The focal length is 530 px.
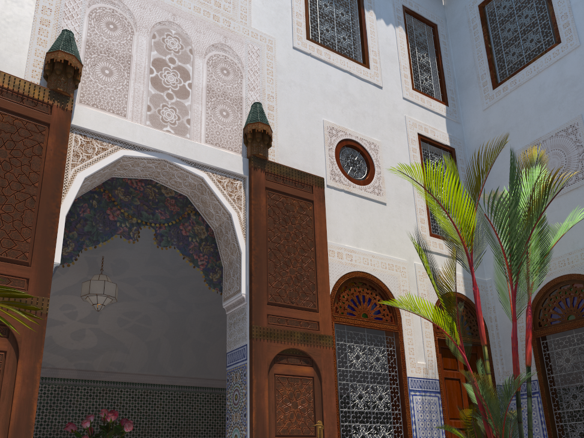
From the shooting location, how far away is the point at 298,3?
4.44 metres

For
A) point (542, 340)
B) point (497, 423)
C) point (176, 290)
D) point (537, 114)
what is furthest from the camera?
point (176, 290)

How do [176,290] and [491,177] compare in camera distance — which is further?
[176,290]

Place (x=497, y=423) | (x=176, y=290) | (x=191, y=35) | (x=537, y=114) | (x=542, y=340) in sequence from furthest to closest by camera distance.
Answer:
(x=176, y=290) → (x=537, y=114) → (x=542, y=340) → (x=191, y=35) → (x=497, y=423)

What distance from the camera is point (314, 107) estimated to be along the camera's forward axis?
4088 mm

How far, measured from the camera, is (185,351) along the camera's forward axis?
516 cm

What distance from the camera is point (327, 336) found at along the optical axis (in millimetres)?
3223

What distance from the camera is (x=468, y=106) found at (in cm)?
514

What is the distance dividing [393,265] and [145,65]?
214 cm

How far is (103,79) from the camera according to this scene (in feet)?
10.4

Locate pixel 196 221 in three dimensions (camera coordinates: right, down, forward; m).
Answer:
(-0.62, 0.02, 3.46)

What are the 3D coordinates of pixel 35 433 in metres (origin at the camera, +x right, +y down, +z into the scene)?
(-2.14, 1.77, 4.16)

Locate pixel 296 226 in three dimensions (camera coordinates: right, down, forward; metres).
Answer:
(0.03, 0.05, 3.45)

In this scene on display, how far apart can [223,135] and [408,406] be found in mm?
2177

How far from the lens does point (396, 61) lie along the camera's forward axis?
4.92 metres

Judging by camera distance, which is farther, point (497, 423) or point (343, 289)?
point (343, 289)

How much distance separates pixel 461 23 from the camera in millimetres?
5514

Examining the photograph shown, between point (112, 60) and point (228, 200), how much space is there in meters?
1.05

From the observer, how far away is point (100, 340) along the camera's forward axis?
187 inches

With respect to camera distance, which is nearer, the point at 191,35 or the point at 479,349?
the point at 191,35

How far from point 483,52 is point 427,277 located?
7.75ft

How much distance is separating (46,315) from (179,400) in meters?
2.84

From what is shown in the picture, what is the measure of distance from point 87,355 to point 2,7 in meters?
2.88
